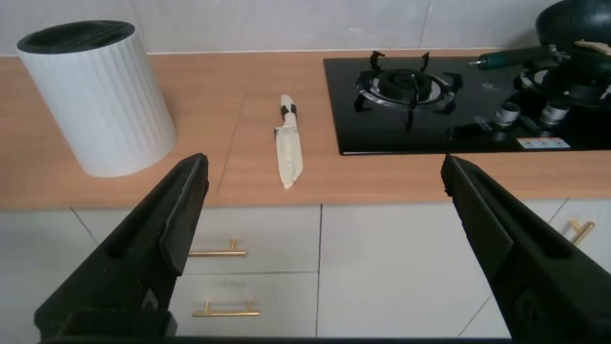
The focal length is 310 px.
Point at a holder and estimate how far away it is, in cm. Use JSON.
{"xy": [95, 100], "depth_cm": 39.9}
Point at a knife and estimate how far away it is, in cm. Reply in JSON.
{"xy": [286, 153], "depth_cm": 50.4}
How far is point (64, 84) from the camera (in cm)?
37.2
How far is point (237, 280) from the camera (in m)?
0.63
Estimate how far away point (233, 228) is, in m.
0.51
